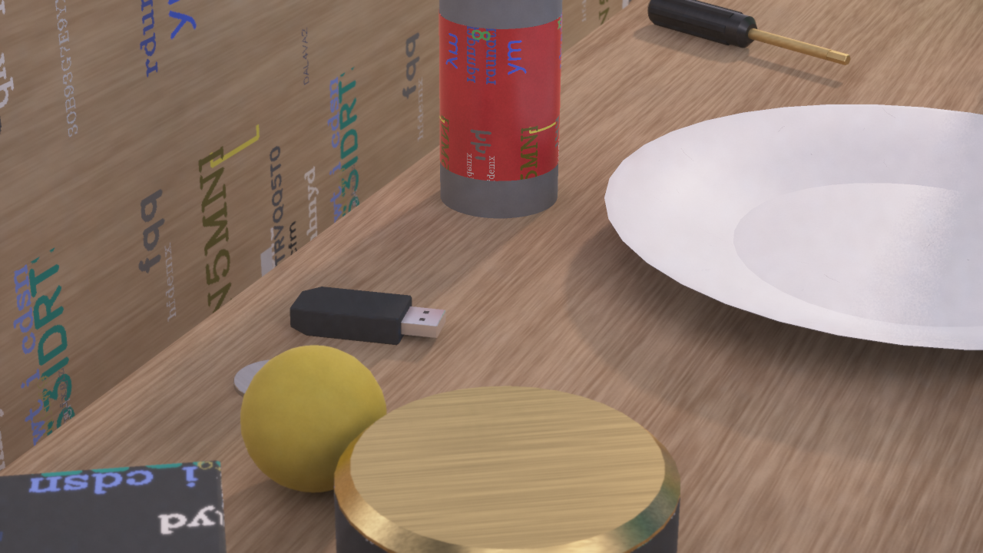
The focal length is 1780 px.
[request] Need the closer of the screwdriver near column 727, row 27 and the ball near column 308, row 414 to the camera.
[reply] ball
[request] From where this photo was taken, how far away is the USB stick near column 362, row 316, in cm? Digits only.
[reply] 56.5
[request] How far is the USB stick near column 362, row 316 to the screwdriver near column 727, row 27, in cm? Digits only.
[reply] 34.4
